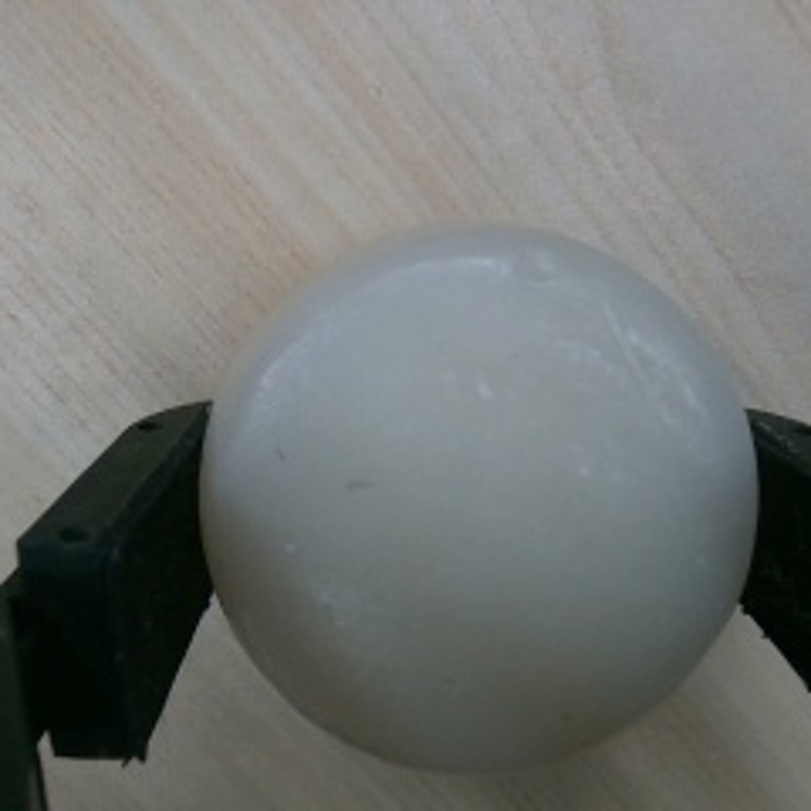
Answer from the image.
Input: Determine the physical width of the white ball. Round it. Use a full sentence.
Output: From the image, the width of the white ball is estimated at 6 cm.
